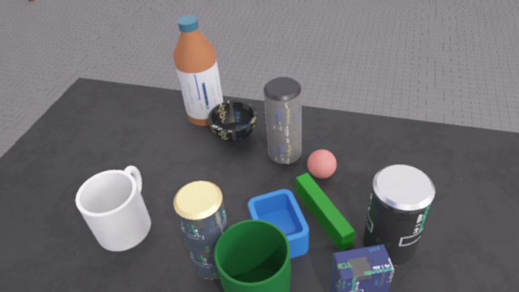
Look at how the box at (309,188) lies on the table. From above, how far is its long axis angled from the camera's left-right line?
63°
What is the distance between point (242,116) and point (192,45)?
15.2 cm
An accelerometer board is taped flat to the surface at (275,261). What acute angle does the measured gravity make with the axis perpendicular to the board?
87°
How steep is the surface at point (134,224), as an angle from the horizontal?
90°
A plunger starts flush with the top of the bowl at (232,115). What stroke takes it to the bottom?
3.4 cm
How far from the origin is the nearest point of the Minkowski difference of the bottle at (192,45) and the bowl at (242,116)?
0.6 cm
